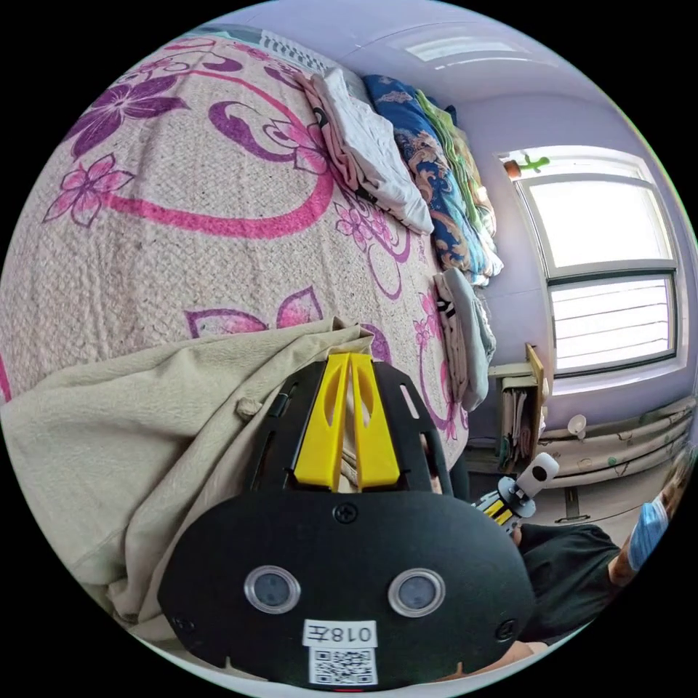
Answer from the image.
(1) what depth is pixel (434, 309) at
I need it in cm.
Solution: 48.8 cm
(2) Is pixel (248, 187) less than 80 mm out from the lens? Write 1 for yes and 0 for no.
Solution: 0
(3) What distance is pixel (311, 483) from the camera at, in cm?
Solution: 6.1 cm
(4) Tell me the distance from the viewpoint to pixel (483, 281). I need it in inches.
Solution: 34.7 in
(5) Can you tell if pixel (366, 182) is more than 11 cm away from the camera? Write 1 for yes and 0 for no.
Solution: 1
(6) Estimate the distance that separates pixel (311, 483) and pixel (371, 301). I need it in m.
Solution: 0.238 m
